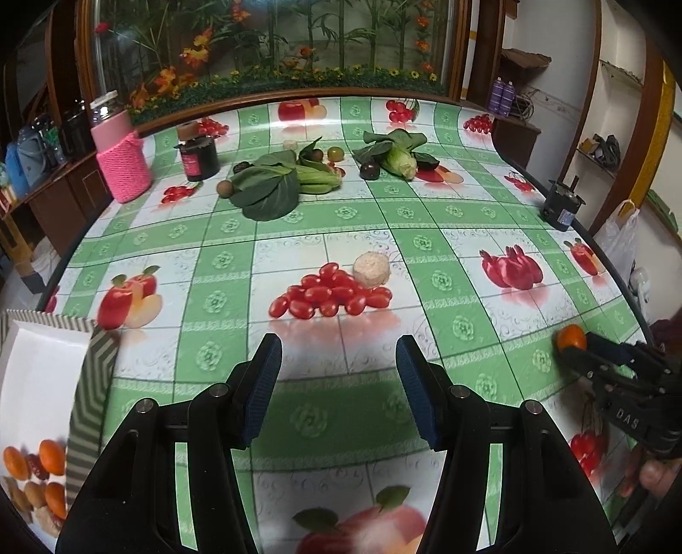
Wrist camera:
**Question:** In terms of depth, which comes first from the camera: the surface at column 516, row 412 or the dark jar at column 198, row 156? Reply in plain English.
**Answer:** Looks like the surface at column 516, row 412.

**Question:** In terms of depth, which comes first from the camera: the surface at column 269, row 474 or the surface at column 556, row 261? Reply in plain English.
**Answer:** Looks like the surface at column 269, row 474.

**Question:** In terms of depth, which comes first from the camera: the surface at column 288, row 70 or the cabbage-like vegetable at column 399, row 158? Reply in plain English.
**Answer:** Looks like the cabbage-like vegetable at column 399, row 158.

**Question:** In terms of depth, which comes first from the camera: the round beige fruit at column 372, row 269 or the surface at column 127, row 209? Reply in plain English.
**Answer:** Looks like the round beige fruit at column 372, row 269.

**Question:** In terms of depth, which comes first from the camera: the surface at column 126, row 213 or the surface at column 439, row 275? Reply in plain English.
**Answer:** Looks like the surface at column 439, row 275.

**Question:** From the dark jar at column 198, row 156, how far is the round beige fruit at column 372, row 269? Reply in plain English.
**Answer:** roughly 30.5cm

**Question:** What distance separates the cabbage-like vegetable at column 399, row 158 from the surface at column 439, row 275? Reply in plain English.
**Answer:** My estimate is 19.0cm.

